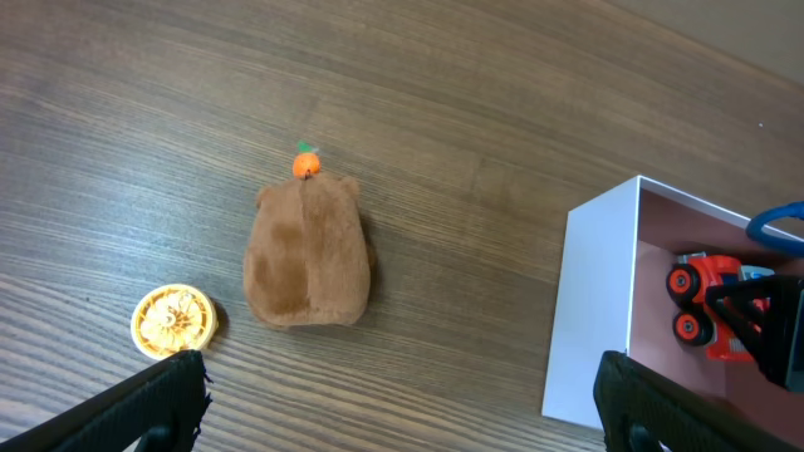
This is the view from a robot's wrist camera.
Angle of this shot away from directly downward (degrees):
22
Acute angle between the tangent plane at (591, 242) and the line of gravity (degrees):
2
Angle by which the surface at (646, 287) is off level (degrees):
1
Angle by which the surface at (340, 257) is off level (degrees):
17
